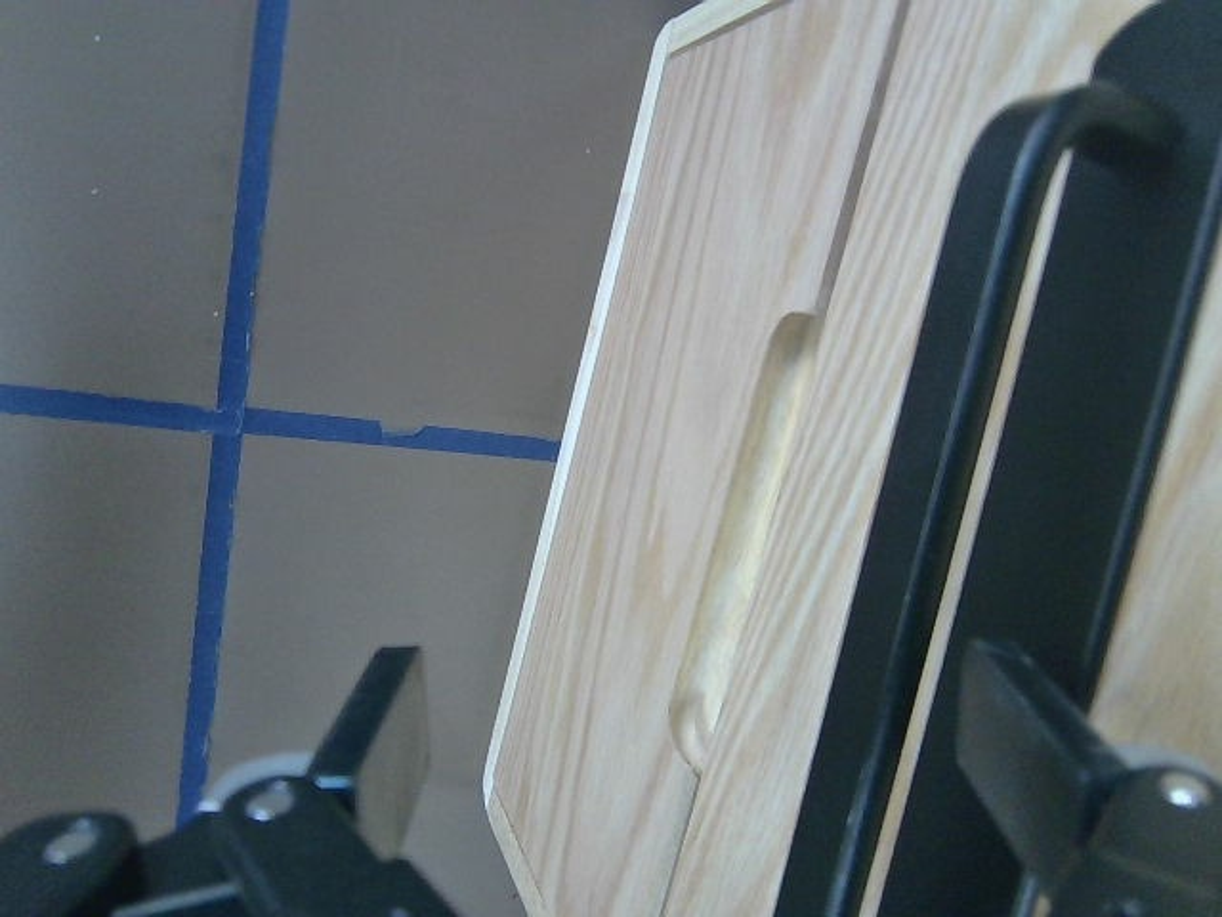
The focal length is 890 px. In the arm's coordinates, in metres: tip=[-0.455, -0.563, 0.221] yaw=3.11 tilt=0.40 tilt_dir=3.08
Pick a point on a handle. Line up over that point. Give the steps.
Handle: pixel (1096, 119)
Where the gripper would land: (453, 446)
Error right in the image ≈ 0.051 m
Error up in the image ≈ 0.091 m
Image right, in the arm's axes = (cos(yaw), sin(yaw)) = (cos(3.11), sin(3.11)) = (-1.000, 0.032)
Image up, in the arm's axes = (-sin(yaw), cos(yaw)) = (-0.032, -1.000)
Move = error right × image right + error up × image up = 0.051 × (-1.000, 0.032) + 0.091 × (-0.032, -1.000) = (-0.054, -0.089) m
Target = tip + move = (-0.455, -0.563) + (-0.054, -0.089) = (-0.509, -0.652) m
Length of the move = √((-0.054)² + (-0.089)²) = 0.104 m
Lined up to begin with (within 0.02 m)? 0.104 ≥ 0.02, so no
